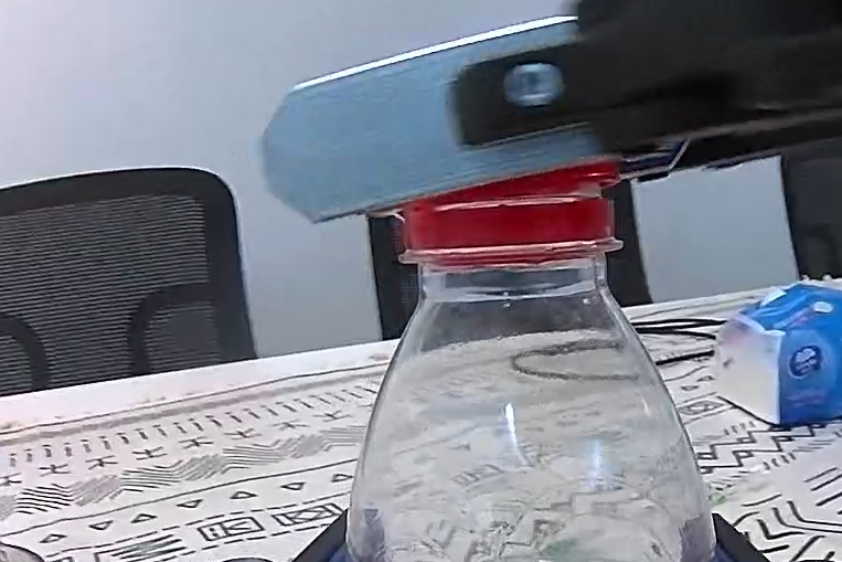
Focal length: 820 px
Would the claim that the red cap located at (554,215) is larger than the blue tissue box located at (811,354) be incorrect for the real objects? Yes
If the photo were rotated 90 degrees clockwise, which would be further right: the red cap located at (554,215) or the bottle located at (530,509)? The red cap
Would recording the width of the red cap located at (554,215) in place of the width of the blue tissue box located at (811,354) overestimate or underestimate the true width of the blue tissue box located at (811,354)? Underestimate
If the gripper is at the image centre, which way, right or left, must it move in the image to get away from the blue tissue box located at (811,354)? Left
